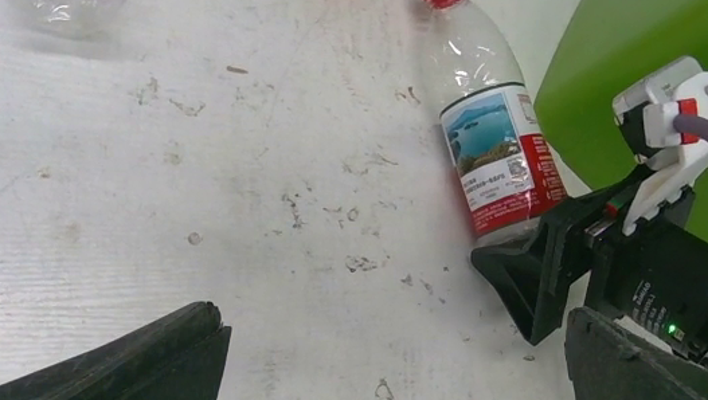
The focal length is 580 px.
which one closer to camera, the spot at <71, 89> or the spot at <683, 279>?
=> the spot at <683, 279>
Find the distance between the spot at <71, 89> and the spot at <176, 377>.
=> 24.7 cm
Does the camera see the spot at <61, 157> at a greater distance than the spot at <176, 377>? Answer yes or no.
=> yes
distance from camera to the spot at <520, 306>?
=> 35.4 cm
